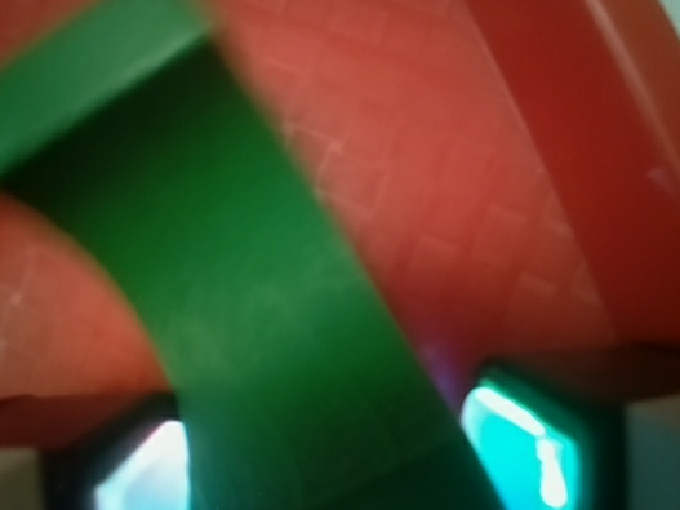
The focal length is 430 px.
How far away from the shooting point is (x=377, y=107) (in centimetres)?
6.8

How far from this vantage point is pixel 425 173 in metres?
0.068

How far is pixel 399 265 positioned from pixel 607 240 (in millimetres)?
31

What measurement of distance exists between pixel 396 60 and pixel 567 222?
38mm

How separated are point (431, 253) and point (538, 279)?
0.018 metres

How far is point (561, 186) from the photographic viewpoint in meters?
0.066

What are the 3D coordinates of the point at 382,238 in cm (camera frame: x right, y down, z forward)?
(0.7, -0.3, 6.7)

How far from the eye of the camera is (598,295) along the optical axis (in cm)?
6.7

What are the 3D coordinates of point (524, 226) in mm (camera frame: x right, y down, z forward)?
(29, -5, 67)

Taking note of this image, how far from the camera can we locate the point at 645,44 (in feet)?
0.161

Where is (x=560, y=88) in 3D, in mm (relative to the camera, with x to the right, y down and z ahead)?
(31, -24, 59)

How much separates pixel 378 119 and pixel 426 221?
0.059 ft

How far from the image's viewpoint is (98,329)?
2.56 inches

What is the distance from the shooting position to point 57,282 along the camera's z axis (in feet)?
0.217

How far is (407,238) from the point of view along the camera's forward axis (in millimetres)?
67

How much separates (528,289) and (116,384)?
0.066 m

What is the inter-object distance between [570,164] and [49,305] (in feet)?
0.277

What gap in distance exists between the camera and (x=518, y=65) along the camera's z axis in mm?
65
